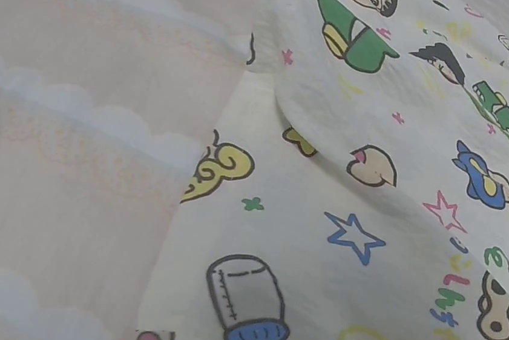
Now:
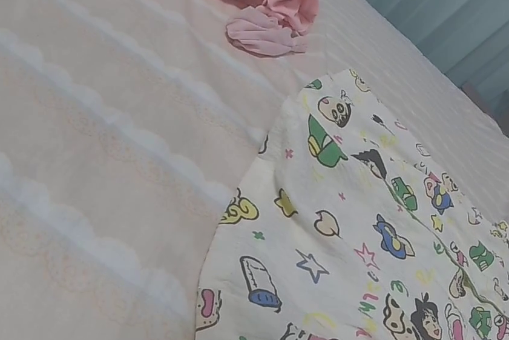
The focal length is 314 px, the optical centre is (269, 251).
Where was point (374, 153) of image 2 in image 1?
[442, 48]
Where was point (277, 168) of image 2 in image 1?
[277, 84]
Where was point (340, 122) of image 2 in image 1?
[384, 10]
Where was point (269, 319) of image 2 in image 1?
out of view
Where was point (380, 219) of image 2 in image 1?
[462, 148]
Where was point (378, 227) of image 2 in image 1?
[461, 162]
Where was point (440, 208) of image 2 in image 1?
out of view
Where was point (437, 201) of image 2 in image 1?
out of view
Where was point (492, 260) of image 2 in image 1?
out of view
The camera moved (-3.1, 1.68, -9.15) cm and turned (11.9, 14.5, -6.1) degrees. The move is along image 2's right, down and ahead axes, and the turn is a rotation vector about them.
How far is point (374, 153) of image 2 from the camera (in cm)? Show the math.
Same point in image 1: (442, 48)
Lens distortion: too large to triangulate
Depth ~ 33.0 cm
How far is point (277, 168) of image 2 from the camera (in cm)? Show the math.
Same point in image 1: (277, 84)
Lens distortion: too large to triangulate
Depth ~ 22.7 cm
